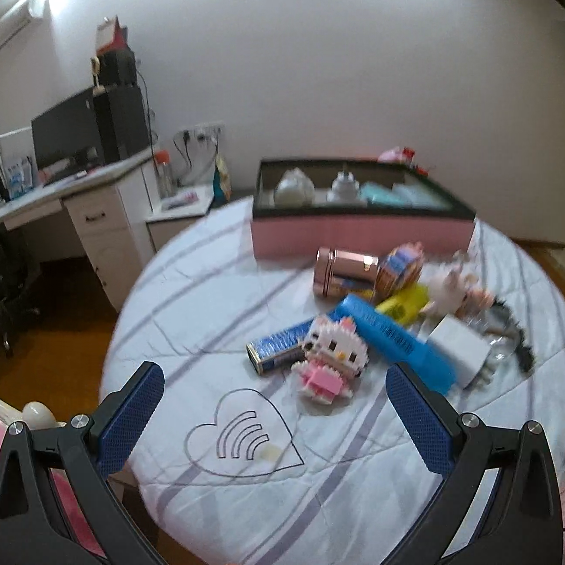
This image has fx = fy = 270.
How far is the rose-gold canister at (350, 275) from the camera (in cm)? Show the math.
Actual size ≈ 5.1 cm
Opposite edges: (314, 270), (375, 280)
Size in the image = √((375 − 314)² + (280 − 270)²) = 62 px
Depth = focal length × actual size / size in the image = 270 × 5.1 / 62 = 22.2 cm
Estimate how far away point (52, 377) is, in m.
0.92
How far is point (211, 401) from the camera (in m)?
0.16
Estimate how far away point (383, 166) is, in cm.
43.3
